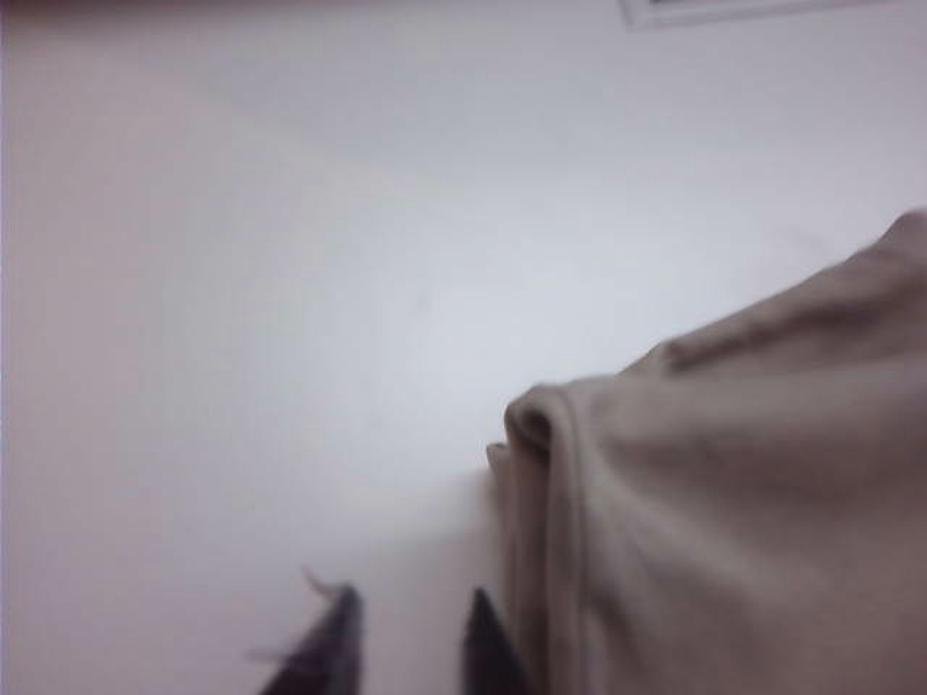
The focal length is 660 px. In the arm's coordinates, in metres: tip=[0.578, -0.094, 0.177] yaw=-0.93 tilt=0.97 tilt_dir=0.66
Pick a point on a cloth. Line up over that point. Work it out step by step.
Cloth: at (716, 500)
Going straight down, the gripper lands at: (450, 649)
Gap right in the image ≈ 0.078 m
Gap up in the image ≈ 0.039 m
Image right, in the arm's axes = (cos(yaw), sin(yaw)) = (cos(-0.93), sin(-0.93)) = (0.598, -0.802)
Image up, in the arm's axes = (-sin(yaw), cos(yaw)) = (0.802, 0.598)
Move = gap right × image right + gap up × image up = 0.078 × (0.598, -0.802) + 0.039 × (0.802, 0.598) = (0.078, -0.039) m
New position = tip + move = (0.578, -0.094) + (0.078, -0.039) = (0.656, -0.133) m
Distance to move = √(0.078² + (-0.039)²) = 0.087 m
Already lined up (within 0.02 m)? 0.087 ≥ 0.02, so no
